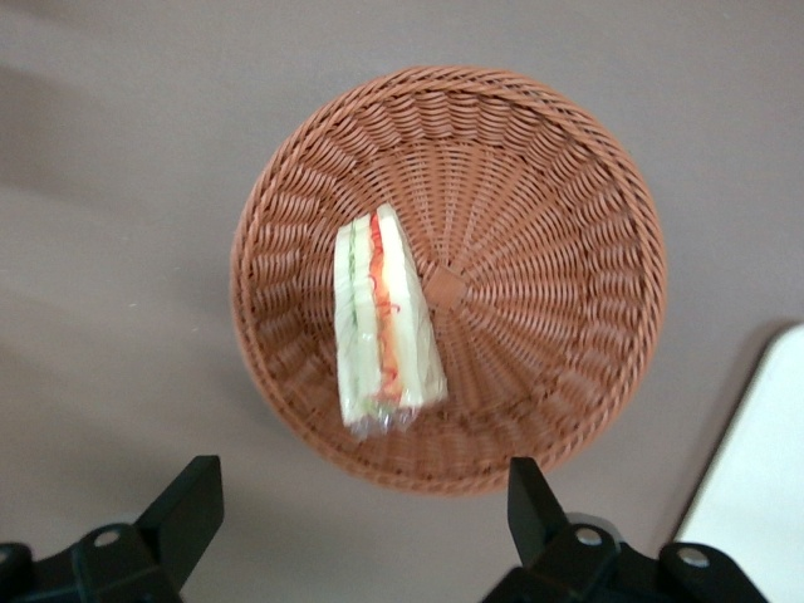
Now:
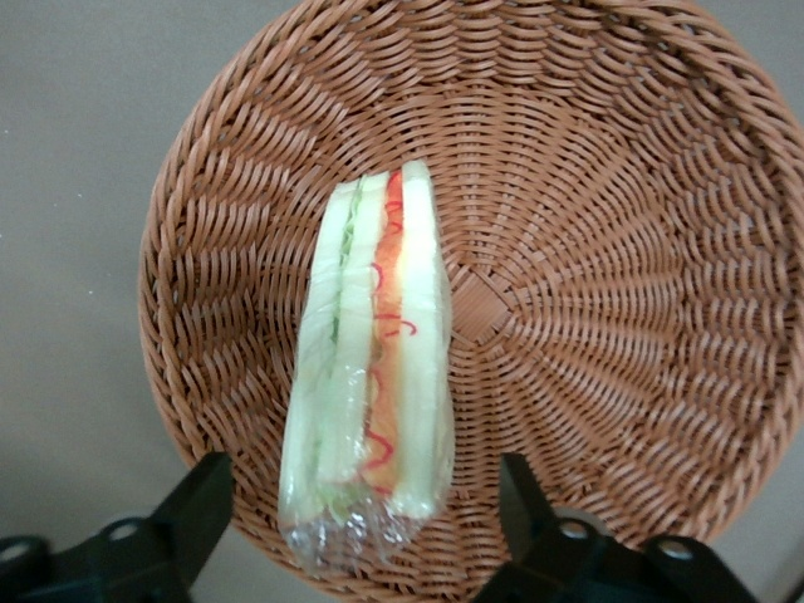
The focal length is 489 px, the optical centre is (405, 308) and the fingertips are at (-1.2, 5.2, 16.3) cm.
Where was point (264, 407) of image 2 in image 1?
[323, 380]
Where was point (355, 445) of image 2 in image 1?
[376, 376]
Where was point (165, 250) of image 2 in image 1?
[245, 293]
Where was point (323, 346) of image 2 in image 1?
[349, 327]
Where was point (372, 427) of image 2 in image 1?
[384, 365]
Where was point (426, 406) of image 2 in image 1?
[411, 349]
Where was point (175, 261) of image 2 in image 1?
[251, 298]
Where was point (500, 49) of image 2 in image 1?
[422, 122]
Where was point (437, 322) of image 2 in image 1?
[412, 302]
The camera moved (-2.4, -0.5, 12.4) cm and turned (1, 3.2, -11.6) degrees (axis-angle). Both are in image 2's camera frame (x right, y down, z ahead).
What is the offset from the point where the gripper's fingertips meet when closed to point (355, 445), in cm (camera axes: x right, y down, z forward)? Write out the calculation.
Same point in image 1: (376, 376)
Lens distortion: small
With the camera's turn undone = (376, 376) rotated by (-1, -3.2, 11.6) degrees = (334, 375)
Parallax in y = 375 - 445 = -70 px
Pixels from centre = 375 - 308 = 67 px
Depth = (focal length · move down - pixels from centre · move ahead) / parallax = (489 · (-0.5) - 67 · 12.4) / (-70) = (-244.5 - 830.8) / (-70) = -1075.3 / (-70) = 15.4 cm
Right of the camera = (x - centre x) · depth / focal length = (355 - 405) · 15.4 / 489 = -1.6 cm
Down from the camera = (y - centre y) · depth / focal length = (445 - 308) · 15.4 / 489 = 4.3 cm
Offset = (right, down, depth) - fingertips = (-1.6, 4.3, 15.4) - (-1.2, 5.2, 16.3) = (-0.4, -0.9, -0.9) cm
If I closed now, would that point be between the fingertips? maybe
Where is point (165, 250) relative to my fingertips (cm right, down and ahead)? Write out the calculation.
Same point in image 1: (245, 293)
Lens distortion: small
With the camera's turn undone = (245, 293) rotated by (-1, -3.2, 11.6) degrees = (220, 266)
Parallax in x = 220 - 165 = 55 px
Pixels from centre = 220 - 405 = -185 px
Depth = (focal length · move right - pixels from centre · move ahead) / parallax = (489 · (-2.4) - (-185) · 12.4) / 55 = (-1173.6 - (-2294)) / 55 = 1120.4 / 55 = 20.4 cm
Right of the camera = (x - centre x) · depth / focal length = (165 - 405) · 20.4 / 489 = -10.0 cm
Down from the camera = (y - centre y) · depth / focal length = (250 - 308) · 20.4 / 489 = -2.4 cm
Offset = (right, down, depth) - fingertips = (-10.0, -2.4, 20.4) - (-1.2, 5.2, 16.3) = (-8.8, -7.6, 4.1) cm
If I closed now, would that point be between the fingertips? no
